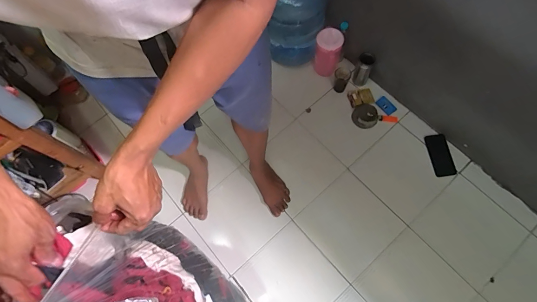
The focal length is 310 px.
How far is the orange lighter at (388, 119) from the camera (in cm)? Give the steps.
Edge pixels: (379, 118), (398, 120)
Physical span parallel to the image plane: about 7.8 cm
Apparent span = sqrt((398 - 379)^2 + (120 - 118)^2) = 19 px
Depth = focal length * physical span / apparent span = 310 * 7.8 / 19 = 127.3 cm
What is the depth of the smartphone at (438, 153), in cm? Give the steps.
Edge pixels: (433, 134), (447, 176)
Physical span parallel to the image plane: about 17.0 cm
Apparent span = sqrt((447 - 433)^2 + (176 - 134)^2) = 44 px
Depth = focal length * physical span / apparent span = 310 * 17.0 / 44 = 119.8 cm
